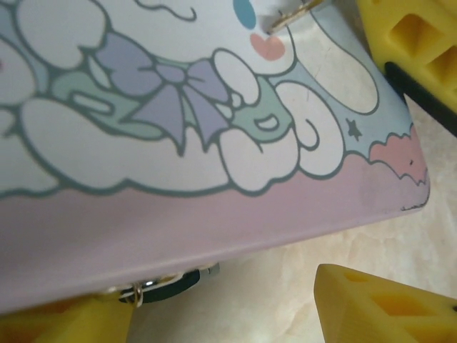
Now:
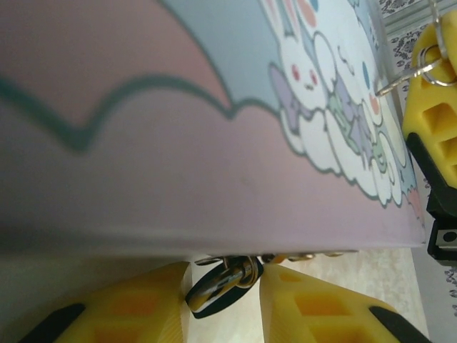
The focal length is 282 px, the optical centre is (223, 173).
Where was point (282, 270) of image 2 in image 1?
on the gripper
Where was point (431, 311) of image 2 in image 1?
out of view
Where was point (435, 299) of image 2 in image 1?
out of view
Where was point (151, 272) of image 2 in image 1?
on the gripper
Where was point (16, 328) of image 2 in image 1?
out of view
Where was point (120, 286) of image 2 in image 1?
on the gripper
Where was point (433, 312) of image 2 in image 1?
out of view
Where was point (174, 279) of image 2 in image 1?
on the gripper
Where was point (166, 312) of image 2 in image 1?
on the gripper
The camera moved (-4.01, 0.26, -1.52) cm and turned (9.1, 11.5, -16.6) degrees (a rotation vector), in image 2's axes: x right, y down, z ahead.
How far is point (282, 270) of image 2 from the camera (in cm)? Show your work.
Match in image 1: it moves with the camera, so can't triangulate
Depth ~ 8.4 cm
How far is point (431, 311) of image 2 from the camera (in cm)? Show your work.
Match in image 1: out of view, so can't triangulate
Depth ~ 52.6 cm
